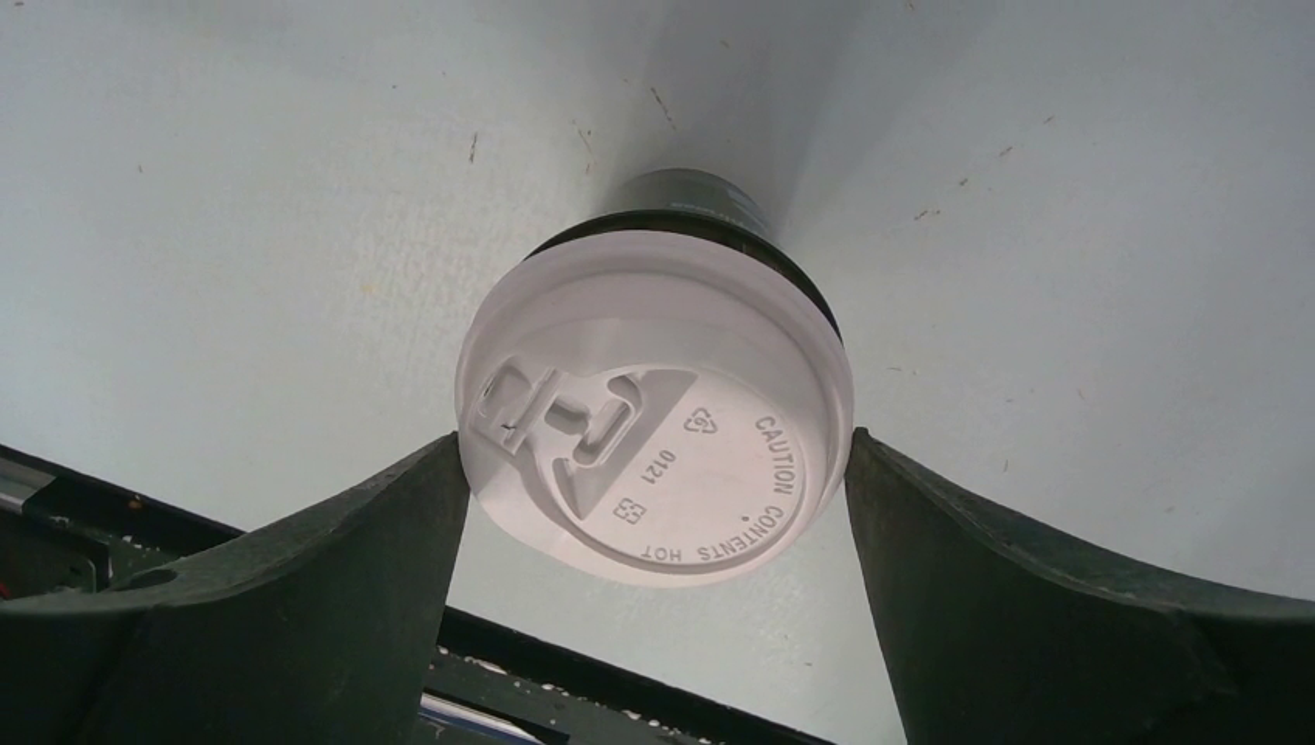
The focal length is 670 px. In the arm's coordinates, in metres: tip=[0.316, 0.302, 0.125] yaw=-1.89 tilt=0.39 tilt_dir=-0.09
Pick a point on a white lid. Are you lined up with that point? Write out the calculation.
White lid: pixel (655, 381)
Spot straight below the gripper: (656, 448)
Offset right in the image ≈ 0.000 m
Offset up in the image ≈ 0.024 m
Image right, in the arm's axes = (cos(yaw), sin(yaw)) = (cos(-1.89), sin(-1.89)) = (-0.314, -0.949)
Image up, in the arm's axes = (-sin(yaw), cos(yaw)) = (0.949, -0.314)
Move = offset right × image right + offset up × image up = 0.000 × (-0.314, -0.949) + 0.024 × (0.949, -0.314) = (0.023, -0.008) m
Goal = tip + move = (0.316, 0.302) + (0.023, -0.008) = (0.339, 0.294) m
Distance to move = √(0.023² + (-0.008)²) = 0.024 m
Lined up (within 0.02 m)? 0.024 ≥ 0.02, so no
